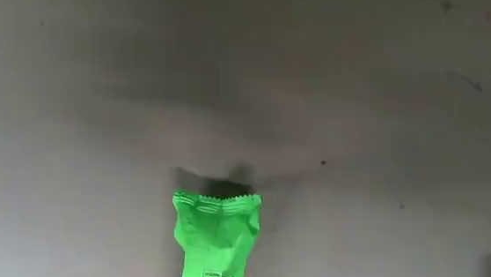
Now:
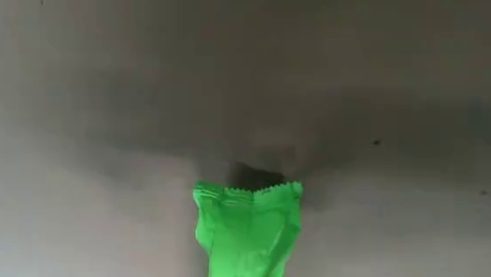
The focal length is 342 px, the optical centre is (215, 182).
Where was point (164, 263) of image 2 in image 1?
[145, 258]
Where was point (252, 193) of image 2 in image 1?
[220, 201]
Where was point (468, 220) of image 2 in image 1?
[390, 222]
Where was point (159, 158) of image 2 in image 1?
[141, 168]
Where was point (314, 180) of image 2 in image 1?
[271, 189]
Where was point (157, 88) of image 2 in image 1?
[140, 108]
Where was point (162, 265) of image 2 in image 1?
[143, 259]
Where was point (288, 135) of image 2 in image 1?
[250, 151]
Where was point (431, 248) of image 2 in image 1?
[362, 245]
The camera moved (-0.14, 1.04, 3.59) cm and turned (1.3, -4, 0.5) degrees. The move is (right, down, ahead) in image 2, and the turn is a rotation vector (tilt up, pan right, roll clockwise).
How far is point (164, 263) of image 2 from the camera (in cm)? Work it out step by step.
Same point in image 1: (145, 258)
Lens distortion: small
With the camera's turn undone = (145, 258) rotated by (-1.3, 4, -0.5) degrees = (170, 266)
Disparity in x = 170 - 164 = 6 px, too small to triangulate
Estimated depth: about 20.5 cm
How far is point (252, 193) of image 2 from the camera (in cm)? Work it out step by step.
Same point in image 1: (220, 201)
Lens distortion: small
With the camera's turn undone = (220, 201) rotated by (-1.3, 4, -0.5) degrees = (244, 209)
Disparity in y = 209 - 193 = 16 px
Pixels from centre = 209 - 182 = 27 px
Depth = (focal length * move down - pixels from centre * move ahead) / disparity = (342 * 1.04 - 27 * 3.59) / 16 = (355.68 - 96.93) / 16 = 258.75 / 16 = 16.2 cm
